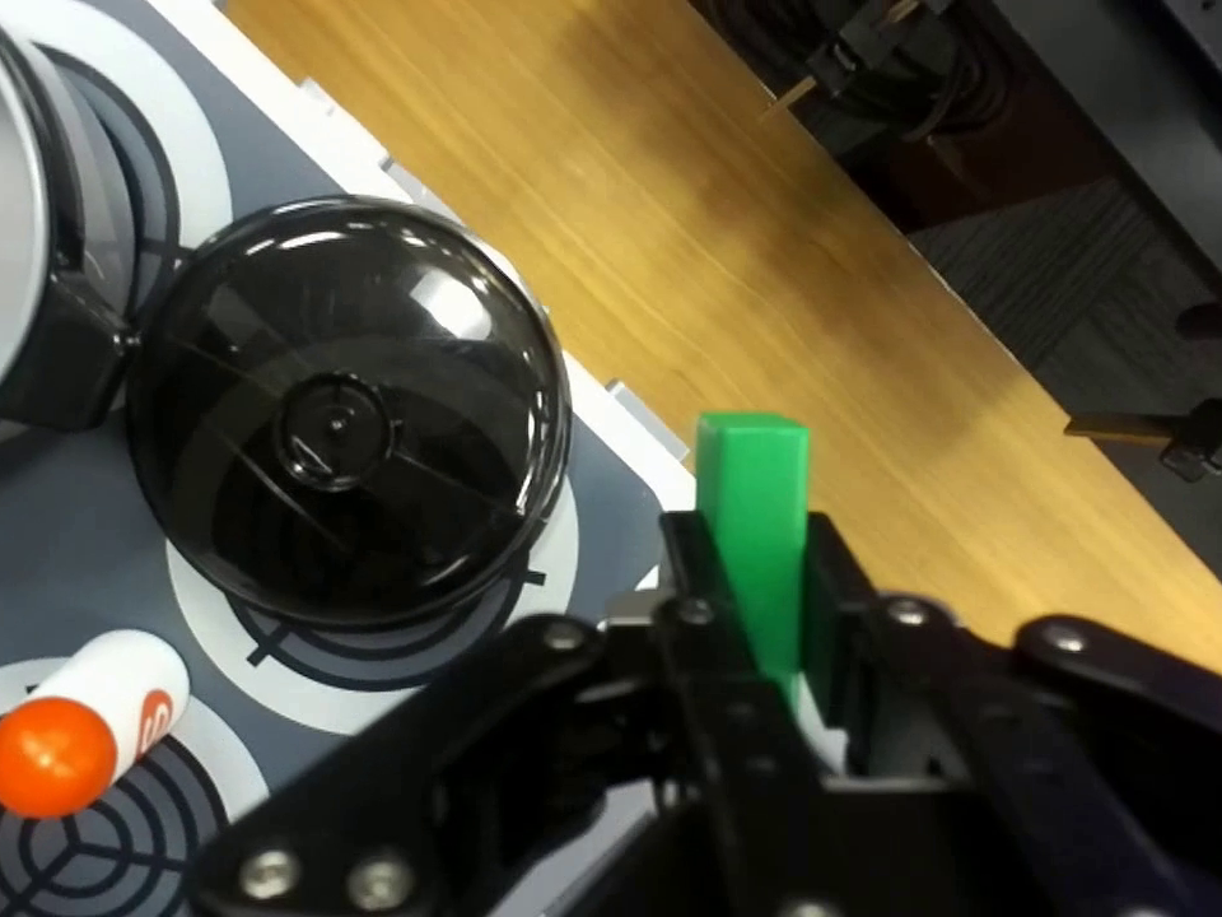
Input: Sliding the green block @ (751, 443) toward the lid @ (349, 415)? Push it right or left, as the camera sees it?
Output: Left
Input: To swap the lid and the green block @ (751, 443), which way should someone at the camera slide the lid, right or left?
Output: Right
